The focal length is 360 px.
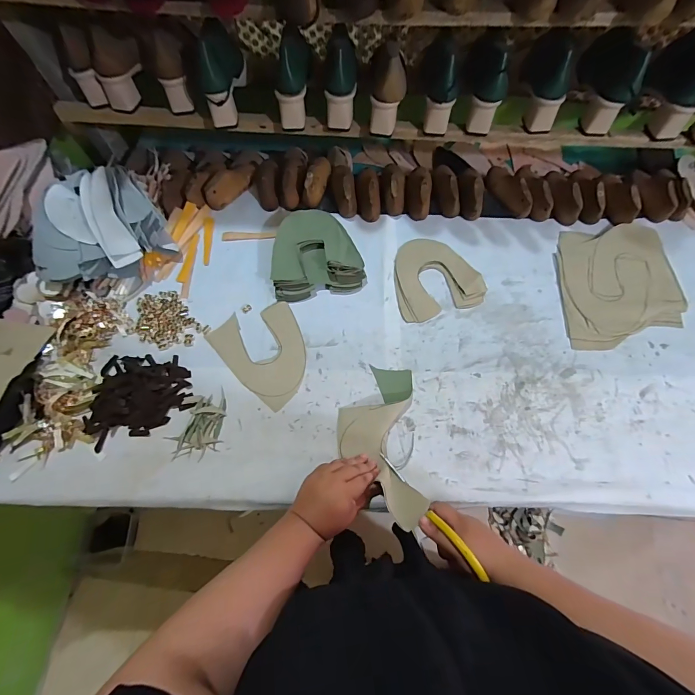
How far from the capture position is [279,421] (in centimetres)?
59.8

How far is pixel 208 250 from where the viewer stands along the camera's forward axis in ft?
2.45

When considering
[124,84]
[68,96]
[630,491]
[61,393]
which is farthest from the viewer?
[68,96]

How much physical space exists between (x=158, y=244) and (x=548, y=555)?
147.4 cm

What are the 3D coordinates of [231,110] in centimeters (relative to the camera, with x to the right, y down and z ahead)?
(-22.1, -45.3, 68.9)

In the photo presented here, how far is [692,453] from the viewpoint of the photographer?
57.2 centimetres

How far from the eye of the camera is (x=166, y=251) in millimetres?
723

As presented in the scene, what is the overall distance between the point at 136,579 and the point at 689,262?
5.662ft

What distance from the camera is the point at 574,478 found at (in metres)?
0.56

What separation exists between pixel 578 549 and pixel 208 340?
134.1 centimetres

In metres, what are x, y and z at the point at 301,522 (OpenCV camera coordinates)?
(-0.062, 0.234, 0.482)

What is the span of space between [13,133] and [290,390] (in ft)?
3.06

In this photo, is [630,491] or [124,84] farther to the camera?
[124,84]

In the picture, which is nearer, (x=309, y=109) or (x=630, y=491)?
(x=630, y=491)

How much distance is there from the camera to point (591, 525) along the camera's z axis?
1.20 meters

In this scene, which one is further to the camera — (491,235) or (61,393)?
(491,235)

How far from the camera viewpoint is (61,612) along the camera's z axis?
1194 millimetres

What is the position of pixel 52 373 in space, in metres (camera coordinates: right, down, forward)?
(-0.512, 0.045, 0.625)

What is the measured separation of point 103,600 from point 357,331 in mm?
1265

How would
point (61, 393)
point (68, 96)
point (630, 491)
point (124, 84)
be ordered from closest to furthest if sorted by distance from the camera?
point (630, 491) < point (61, 393) < point (124, 84) < point (68, 96)

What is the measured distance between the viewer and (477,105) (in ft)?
2.21

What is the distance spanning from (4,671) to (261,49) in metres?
1.85

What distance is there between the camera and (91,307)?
68.1 cm
